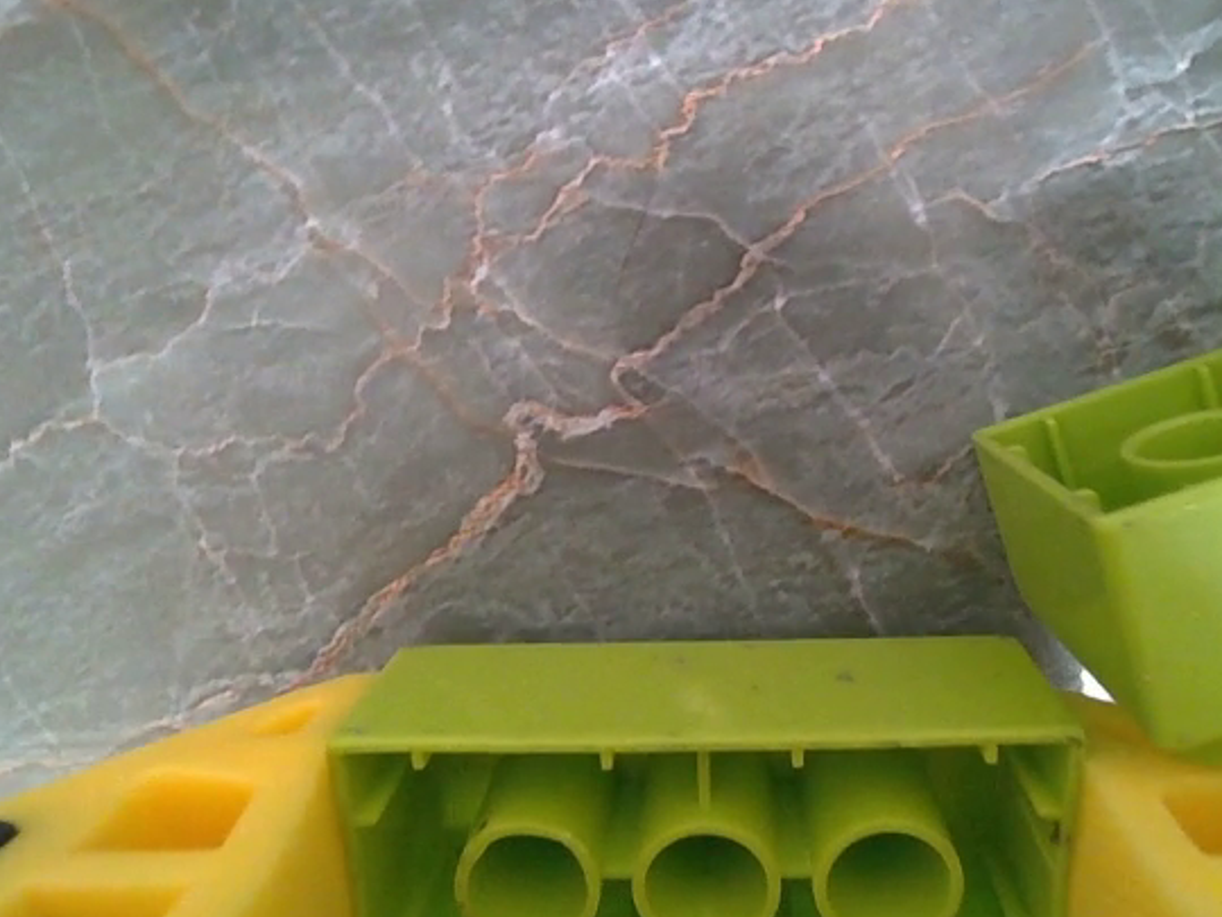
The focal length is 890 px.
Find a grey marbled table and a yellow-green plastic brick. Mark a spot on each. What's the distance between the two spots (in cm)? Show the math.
Grey marbled table: at (551, 200), depth ~ 9.0 cm
Yellow-green plastic brick: at (707, 709), depth ~ 7.9 cm
Difference in the image plane ~ 5.0 cm
Depth difference = 9.0 - 7.9 = 1.1 cm
Straight-line distance = sqrt(difference in the image plane**2 + depth difference**2) = sqrt(5.0**2 + 1.1**2) = 5.1 cm
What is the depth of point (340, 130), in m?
0.089
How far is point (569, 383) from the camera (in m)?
0.093
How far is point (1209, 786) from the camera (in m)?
0.069
